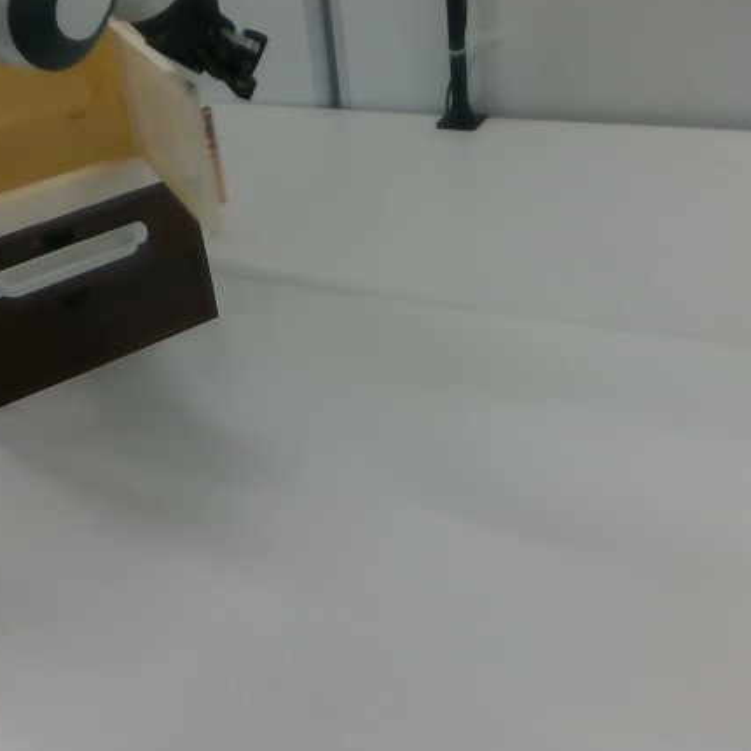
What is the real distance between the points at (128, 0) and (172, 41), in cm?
6.8
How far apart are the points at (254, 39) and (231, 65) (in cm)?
6.2
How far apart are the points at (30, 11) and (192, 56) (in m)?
0.25
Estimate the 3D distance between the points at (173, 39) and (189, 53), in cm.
6.1
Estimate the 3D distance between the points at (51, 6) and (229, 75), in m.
0.28
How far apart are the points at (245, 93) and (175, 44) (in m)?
0.13
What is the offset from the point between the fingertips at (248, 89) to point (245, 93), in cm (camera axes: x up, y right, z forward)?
-0.7, -0.3, -1.4
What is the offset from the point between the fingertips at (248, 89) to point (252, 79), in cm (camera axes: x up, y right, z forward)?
0.5, 0.5, -2.2
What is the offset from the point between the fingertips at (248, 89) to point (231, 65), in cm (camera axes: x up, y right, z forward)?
1.1, -1.4, -4.7
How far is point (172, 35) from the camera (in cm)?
88.8
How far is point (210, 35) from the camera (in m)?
0.91
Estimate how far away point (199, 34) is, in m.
0.90
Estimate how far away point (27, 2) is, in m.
0.72
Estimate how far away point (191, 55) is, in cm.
95.5
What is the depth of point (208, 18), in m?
0.90
